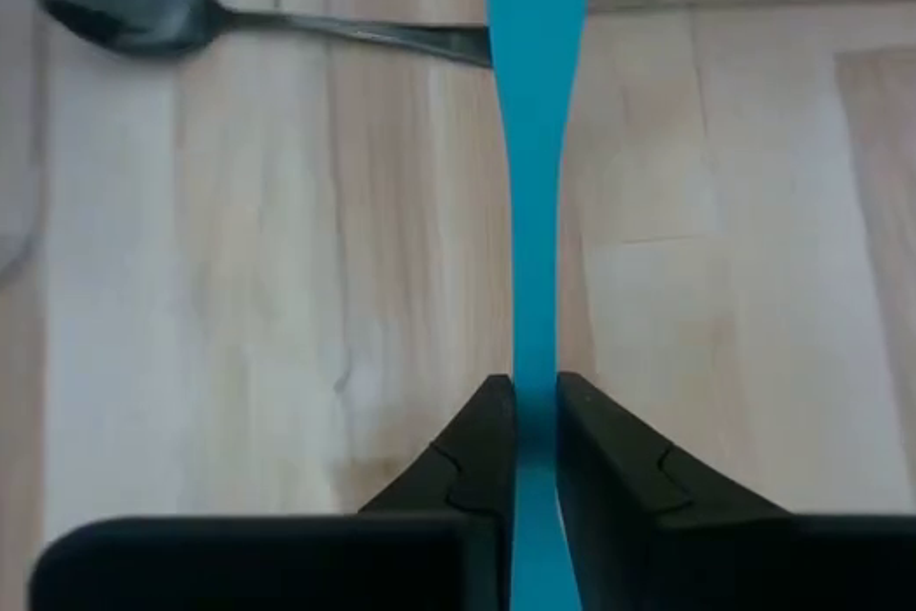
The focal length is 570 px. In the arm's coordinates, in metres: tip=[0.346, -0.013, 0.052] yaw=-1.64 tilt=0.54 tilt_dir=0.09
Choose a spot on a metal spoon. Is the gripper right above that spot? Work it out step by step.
Metal spoon: pixel (140, 18)
Spot straight below the gripper: (542, 403)
Error right in the image ≈ -0.123 m
Error up in the image ≈ 0.120 m
Image right, in the arm's axes = (cos(yaw), sin(yaw)) = (cos(-1.64), sin(-1.64)) = (-0.069, -0.998)
Image up, in the arm's axes = (-sin(yaw), cos(yaw)) = (0.998, -0.069)
Move = error right × image right + error up × image up = -0.123 × (-0.069, -0.998) + 0.120 × (0.998, -0.069) = (0.128, 0.114) m
New position = tip + move = (0.346, -0.013) + (0.128, 0.114) = (0.474, 0.101) m
Length of the move = √(0.128² + 0.114²) = 0.171 m
Lined up (within 0.02 m)? 0.171 ≥ 0.02, so no
